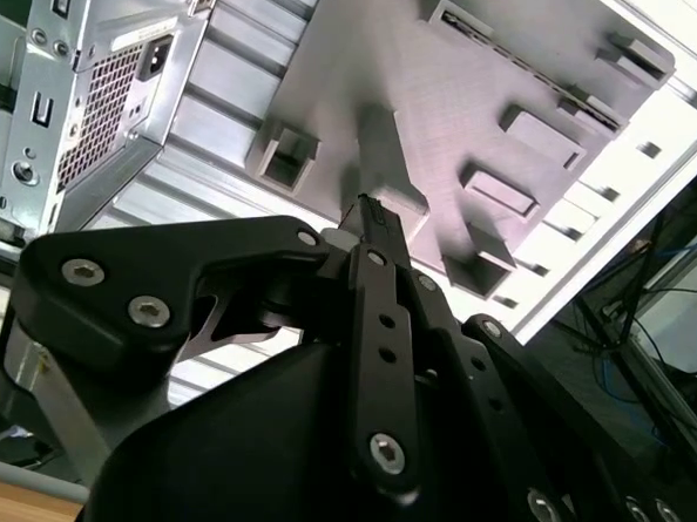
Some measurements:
Looking at the surface at (608, 371) and the surface at (175, 62), the camera sits closer to the surface at (175, 62).
In this image, the depth of the surface at (664, 404) is roughly 1077 millimetres.
Measured from the camera, the surface at (313, 97) is 310 millimetres away.
